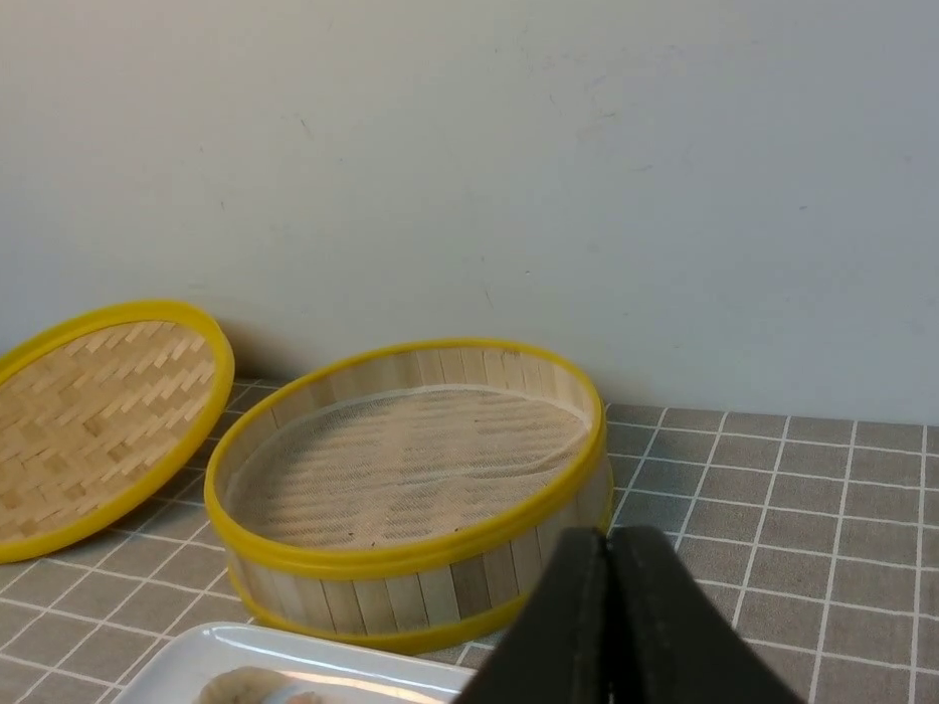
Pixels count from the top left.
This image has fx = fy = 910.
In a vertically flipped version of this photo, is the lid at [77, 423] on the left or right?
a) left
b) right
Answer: a) left
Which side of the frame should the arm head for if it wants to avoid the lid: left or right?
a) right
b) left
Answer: a) right
